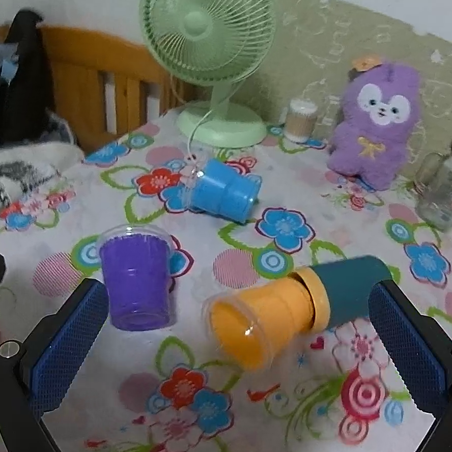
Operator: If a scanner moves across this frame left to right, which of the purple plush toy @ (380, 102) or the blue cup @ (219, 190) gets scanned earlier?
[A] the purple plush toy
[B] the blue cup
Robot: B
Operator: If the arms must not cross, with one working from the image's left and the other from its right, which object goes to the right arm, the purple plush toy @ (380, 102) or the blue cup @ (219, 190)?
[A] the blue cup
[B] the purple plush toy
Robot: B
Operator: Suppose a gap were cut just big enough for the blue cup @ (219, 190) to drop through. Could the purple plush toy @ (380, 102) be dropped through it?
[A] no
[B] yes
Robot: A
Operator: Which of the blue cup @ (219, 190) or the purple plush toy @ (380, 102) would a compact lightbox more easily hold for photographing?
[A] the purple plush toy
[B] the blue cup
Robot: B
